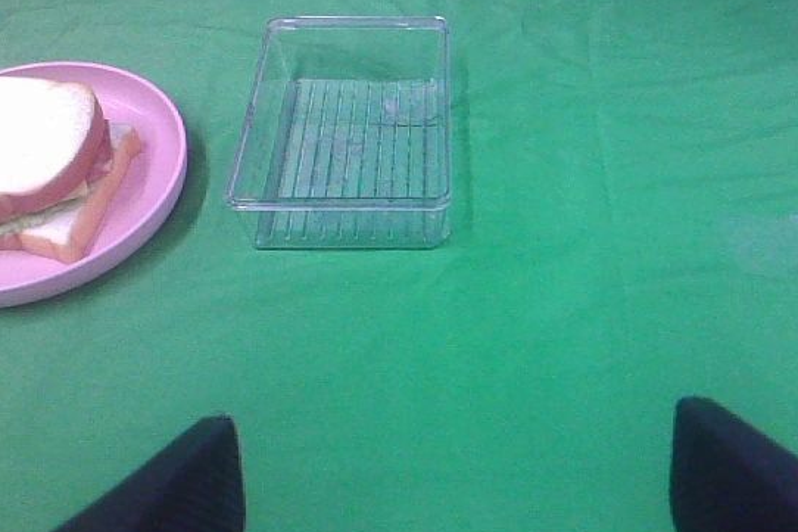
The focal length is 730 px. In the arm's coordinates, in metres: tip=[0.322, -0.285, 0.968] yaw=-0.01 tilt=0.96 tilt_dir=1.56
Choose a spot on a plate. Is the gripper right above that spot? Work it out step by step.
Plate: pixel (9, 277)
Spot straight below the gripper: below the image
Gap right in the image ≈ -0.246 m
Gap up in the image ≈ 0.198 m
Image right, in the arm's axes = (cos(yaw), sin(yaw)) = (cos(-0.01), sin(-0.01)) = (1.000, -0.010)
Image up, in the arm's axes = (-sin(yaw), cos(yaw)) = (0.010, 1.000)
Move = gap right × image right + gap up × image up = -0.246 × (1.000, -0.010) + 0.198 × (0.010, 1.000) = (-0.244, 0.200) m
Target = tip + move = (0.322, -0.285) + (-0.244, 0.200) = (0.078, -0.085) m
Distance to move = √((-0.244)² + 0.200²) = 0.315 m
Lined up (within 0.02 m)? 0.315 ≥ 0.02, so no
